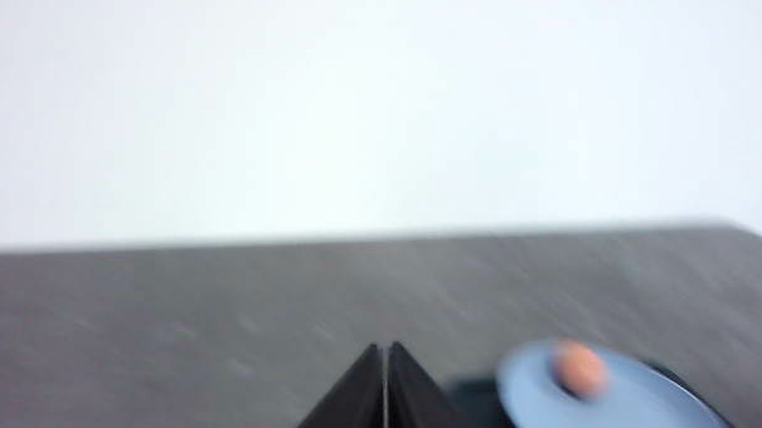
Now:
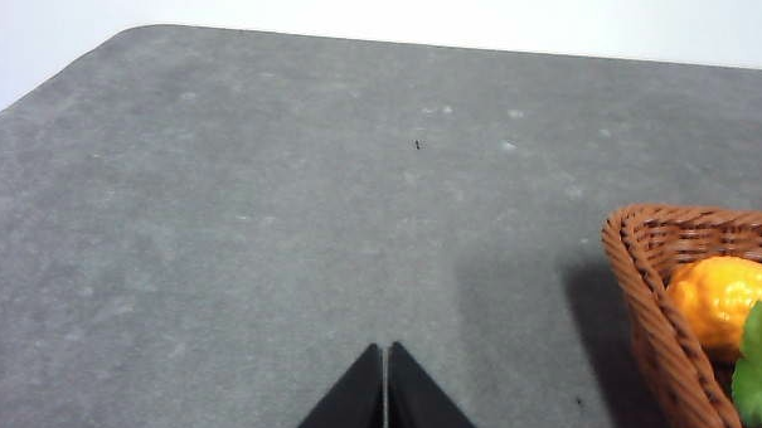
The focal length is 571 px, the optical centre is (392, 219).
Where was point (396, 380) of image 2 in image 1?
on the gripper
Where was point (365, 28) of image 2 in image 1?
[92, 228]
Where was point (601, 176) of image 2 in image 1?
[307, 377]
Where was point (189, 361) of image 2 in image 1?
out of view
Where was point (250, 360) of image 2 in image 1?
out of view
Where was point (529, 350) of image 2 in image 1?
out of view
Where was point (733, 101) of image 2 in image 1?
[418, 264]
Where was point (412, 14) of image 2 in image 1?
[139, 212]
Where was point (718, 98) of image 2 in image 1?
[407, 263]
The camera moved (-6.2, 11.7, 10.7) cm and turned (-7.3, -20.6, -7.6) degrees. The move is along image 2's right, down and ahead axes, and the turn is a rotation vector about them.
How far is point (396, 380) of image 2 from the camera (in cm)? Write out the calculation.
Match in image 1: it moves with the camera, so can't triangulate
Depth by eye ≈ 10.9 cm
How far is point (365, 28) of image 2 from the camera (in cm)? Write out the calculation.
Match in image 1: (92, 228)
Lens distortion: small
With the camera's turn undone = (92, 228) rotated by (7.3, 20.6, 7.6) degrees = (325, 134)
Shift in y = 134 − 28 = 106 px
Pixels from centre = 134 − 219 = -85 px
Depth = (focal length × move down − pixels from centre × move ahead) ÷ shift = (571 × 11.7 − (-85) × 10.7) ÷ 106 = (6680.7 − (-909.5)) ÷ 106 = 7590.2 ÷ 106 = 71.6 cm
